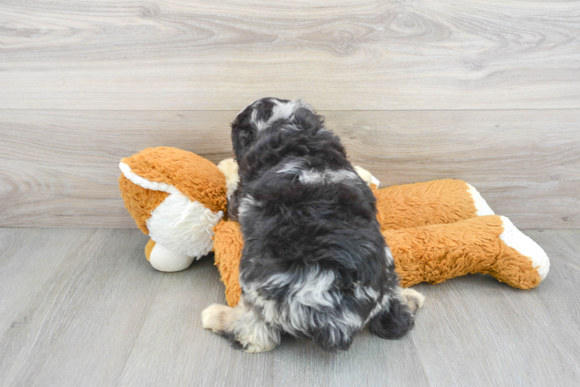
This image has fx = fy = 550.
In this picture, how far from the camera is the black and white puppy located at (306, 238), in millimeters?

The depth is 594 mm.

